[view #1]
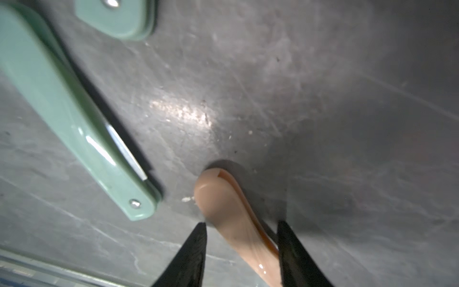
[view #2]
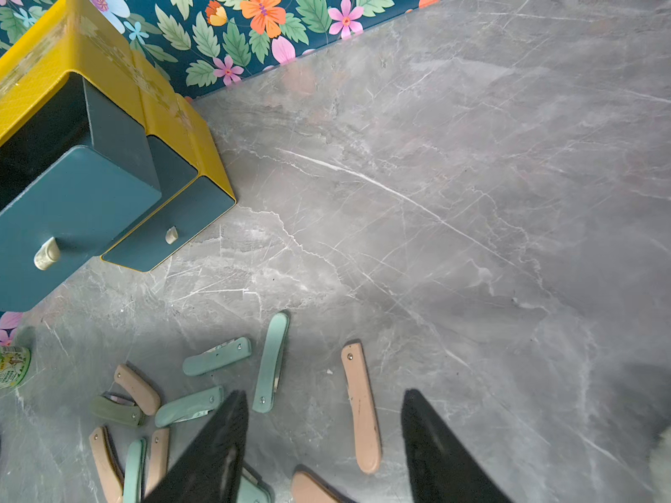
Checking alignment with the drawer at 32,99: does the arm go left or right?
left
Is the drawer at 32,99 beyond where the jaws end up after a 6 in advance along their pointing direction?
Yes
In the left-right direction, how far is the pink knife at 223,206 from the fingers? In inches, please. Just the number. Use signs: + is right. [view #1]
-0.3
